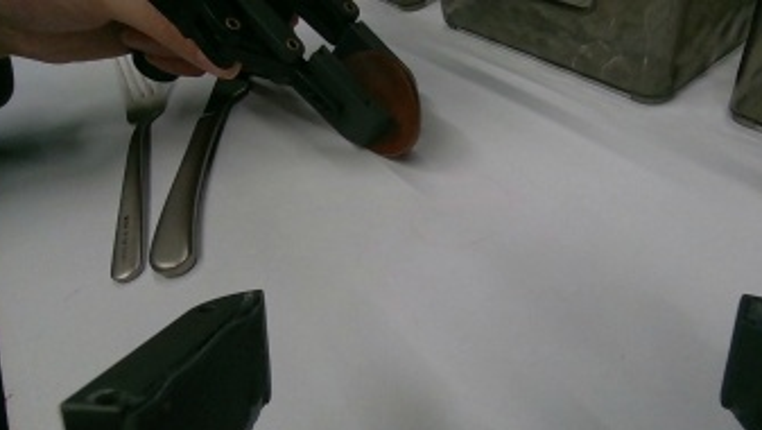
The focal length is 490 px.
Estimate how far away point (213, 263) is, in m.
0.197
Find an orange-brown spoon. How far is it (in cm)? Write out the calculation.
Location: (381, 73)
Opposite edges: (373, 49), (404, 156)
Apparent size = √((404 - 373)² + (156 - 49)²) = 111 px
True size ≈ 4.6 cm
Distance from the camera = focal length · true size / apparent size = 490 · 4.6 / 111 = 20.3 cm
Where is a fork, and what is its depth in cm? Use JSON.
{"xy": [143, 93], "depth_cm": 30.6}
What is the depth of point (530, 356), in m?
0.145
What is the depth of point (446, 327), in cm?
15.7
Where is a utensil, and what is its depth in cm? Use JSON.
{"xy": [175, 252], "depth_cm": 19.8}
